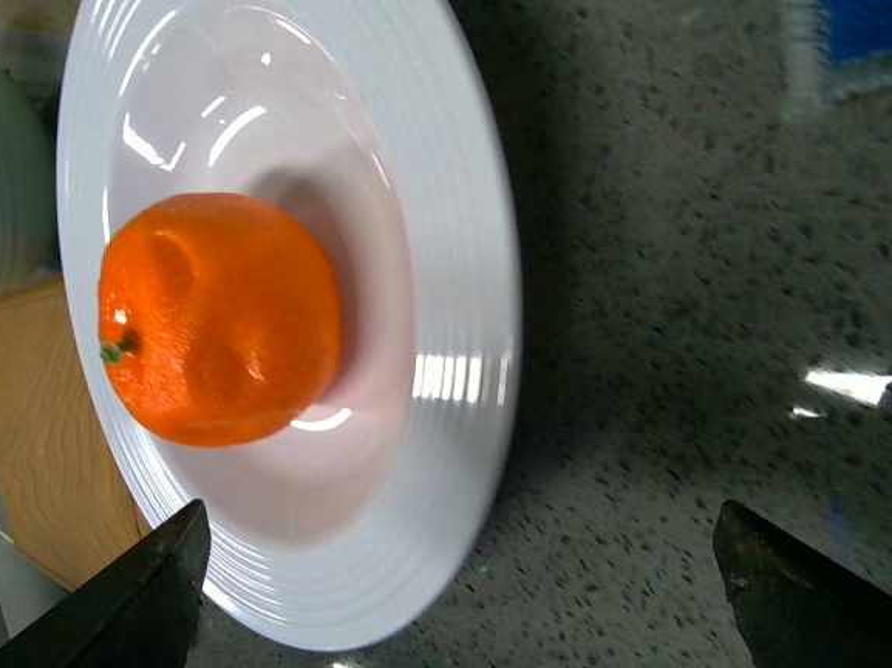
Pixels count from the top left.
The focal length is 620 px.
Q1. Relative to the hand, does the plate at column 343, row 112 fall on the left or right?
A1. left

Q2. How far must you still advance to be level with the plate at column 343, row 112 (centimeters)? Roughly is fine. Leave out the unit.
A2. 10

